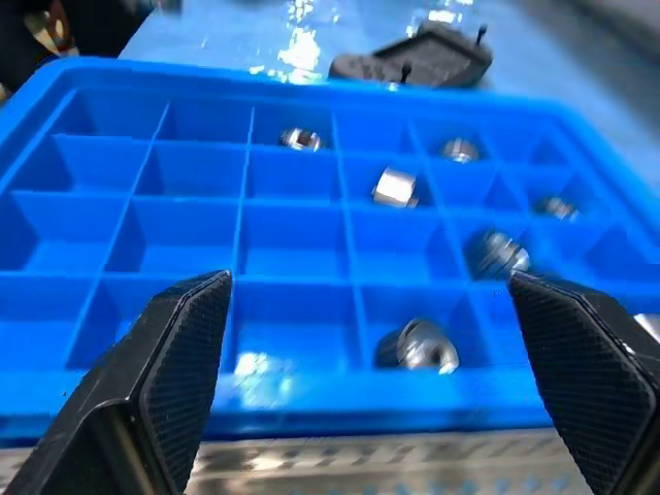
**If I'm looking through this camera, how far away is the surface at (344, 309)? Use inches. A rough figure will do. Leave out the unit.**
8

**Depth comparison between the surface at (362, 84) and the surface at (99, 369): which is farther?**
surface at (362, 84)

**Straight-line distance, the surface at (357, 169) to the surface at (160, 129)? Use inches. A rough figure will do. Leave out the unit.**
5

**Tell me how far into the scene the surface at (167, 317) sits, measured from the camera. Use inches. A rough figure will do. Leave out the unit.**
3

